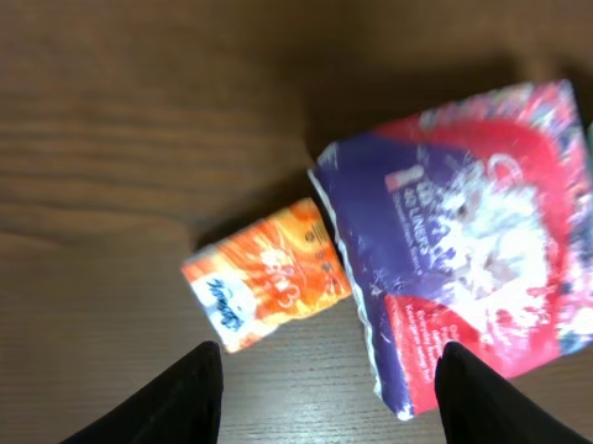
Which direction, left or right, would you tug the glossy red-and-purple printed pack to get it nearer the middle of the image?
A) right B) left
-> B) left
In a swap of the small orange packet located at 266,276 and the glossy red-and-purple printed pack, is the glossy red-and-purple printed pack's trip across the image toward the left or right?
A) left B) right
-> A) left
Cropping away the lower part of the picture bit by bit, which of the small orange packet located at 266,276 or the glossy red-and-purple printed pack is the last to remain?
A) the glossy red-and-purple printed pack B) the small orange packet
-> A) the glossy red-and-purple printed pack
